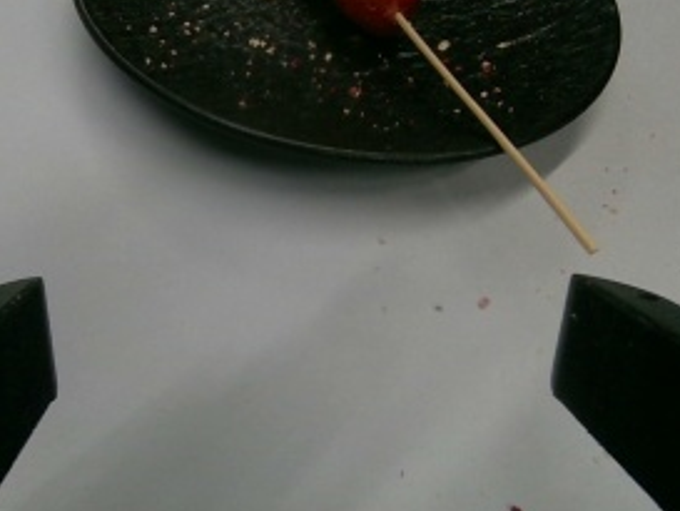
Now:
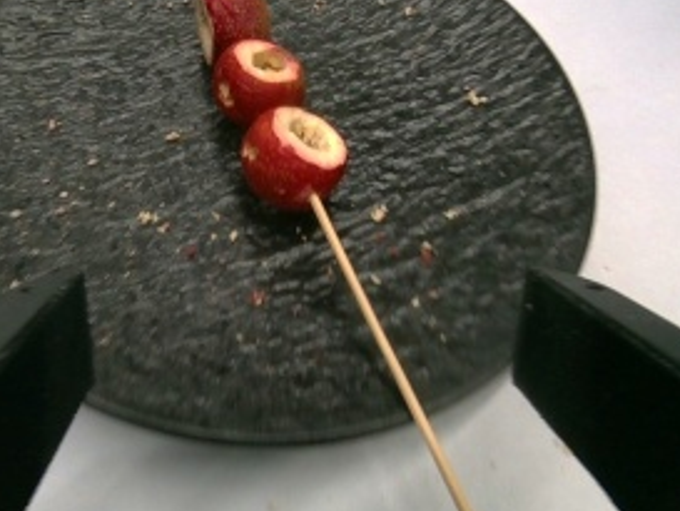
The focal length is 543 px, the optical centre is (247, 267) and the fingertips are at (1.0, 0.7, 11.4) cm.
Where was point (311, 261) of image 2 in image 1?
[393, 74]
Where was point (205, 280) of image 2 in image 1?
[311, 82]
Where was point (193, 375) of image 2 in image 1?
[316, 128]
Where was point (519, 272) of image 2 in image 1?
[565, 73]
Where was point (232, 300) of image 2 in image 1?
[336, 94]
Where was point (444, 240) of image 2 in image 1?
[500, 61]
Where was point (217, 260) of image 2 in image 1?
[318, 71]
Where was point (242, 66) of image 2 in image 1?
out of view
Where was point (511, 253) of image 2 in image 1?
[557, 63]
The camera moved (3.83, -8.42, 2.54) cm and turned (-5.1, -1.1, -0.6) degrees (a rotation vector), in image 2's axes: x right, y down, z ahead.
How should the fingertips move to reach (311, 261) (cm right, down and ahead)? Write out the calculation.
In image 1: (393, 74)
Lens distortion: small
Without the rotation = (393, 74) rotated by (5.1, 1.1, 0.6) degrees = (412, 18)
Disparity in y = 18 - 261 = -243 px
Pixels from centre = 18 - 267 = -249 px
Depth = (focal length * move down - pixels from centre * move ahead) / disparity = (543 * (-8.42) - (-249) * 2.54) / (-243) = (-4572.06 - (-632.46)) / (-243) = -3939.6 / (-243) = 16.2 cm
Right of the camera = (x - centre x) * depth / focal length = (311 - 247) * 16.2 / 543 = 1.9 cm
Down from the camera = (y - centre y) * depth / focal length = (261 - 267) * 16.2 / 543 = -0.2 cm
Offset = (right, down, depth) - fingertips = (1.9, -0.2, 16.2) - (1.0, 0.7, 11.4) = (0.9, -0.9, 4.8) cm
Would closing now pinch that exact spot? no
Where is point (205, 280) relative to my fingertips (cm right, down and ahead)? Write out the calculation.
In image 1: (311, 82)
Lens distortion: small
Without the rotation = (311, 82) rotated by (5.1, 1.1, 0.6) degrees = (326, 26)
Disparity in y = 26 - 280 = -254 px
Pixels from centre = 26 - 267 = -241 px
Depth = (focal length * move down - pixels from centre * move ahead) / disparity = (543 * (-8.42) - (-241) * 2.54) / (-254) = (-4572.06 - (-612.14)) / (-254) = -3959.92 / (-254) = 15.6 cm
Right of the camera = (x - centre x) * depth / focal length = (205 - 247) * 15.6 / 543 = -1.2 cm
Down from the camera = (y - centre y) * depth / focal length = (280 - 267) * 15.6 / 543 = 0.4 cm
Offset = (right, down, depth) - fingertips = (-1.2, 0.4, 15.6) - (1.0, 0.7, 11.4) = (-2.2, -0.3, 4.2) cm
Would closing now pinch that exact spot? no
